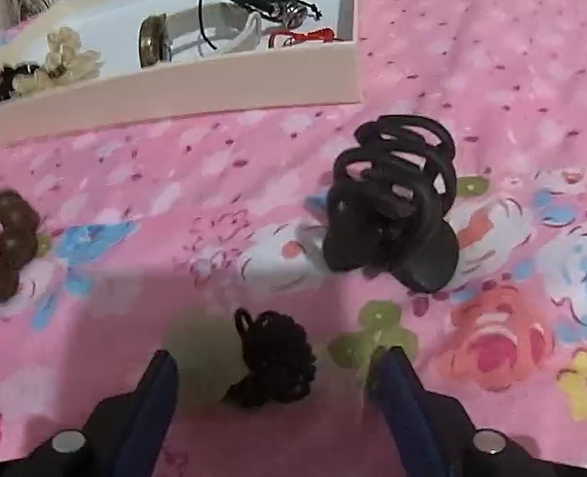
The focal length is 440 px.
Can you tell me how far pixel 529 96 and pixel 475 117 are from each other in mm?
37

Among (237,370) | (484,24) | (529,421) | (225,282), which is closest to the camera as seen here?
(529,421)

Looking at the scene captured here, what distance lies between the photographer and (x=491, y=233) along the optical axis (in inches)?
5.72

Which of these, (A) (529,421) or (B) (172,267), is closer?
(A) (529,421)

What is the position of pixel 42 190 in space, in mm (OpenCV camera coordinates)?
(-137, -26, 213)

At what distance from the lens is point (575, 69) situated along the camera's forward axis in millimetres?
199

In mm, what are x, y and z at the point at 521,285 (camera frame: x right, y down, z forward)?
(74, 15, 129)

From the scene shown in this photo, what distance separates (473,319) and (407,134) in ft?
0.192

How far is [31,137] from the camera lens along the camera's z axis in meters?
0.251

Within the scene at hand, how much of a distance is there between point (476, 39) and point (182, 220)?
19.4 cm

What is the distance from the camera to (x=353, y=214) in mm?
128

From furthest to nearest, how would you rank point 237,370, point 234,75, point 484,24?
point 484,24 > point 234,75 > point 237,370

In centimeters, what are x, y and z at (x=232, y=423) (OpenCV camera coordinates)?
(-1.7, 5.3, 11.8)

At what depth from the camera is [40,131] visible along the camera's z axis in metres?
0.247

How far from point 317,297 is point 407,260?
0.032 metres

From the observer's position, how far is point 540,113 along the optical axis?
18.0 cm

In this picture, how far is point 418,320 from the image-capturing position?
13.0 cm

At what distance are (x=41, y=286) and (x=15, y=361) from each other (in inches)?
1.44

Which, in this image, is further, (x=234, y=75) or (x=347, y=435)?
(x=234, y=75)

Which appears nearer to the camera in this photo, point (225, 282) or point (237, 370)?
point (237, 370)

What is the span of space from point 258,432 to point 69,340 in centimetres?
8.0

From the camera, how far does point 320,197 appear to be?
0.172 meters

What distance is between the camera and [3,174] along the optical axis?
0.236m
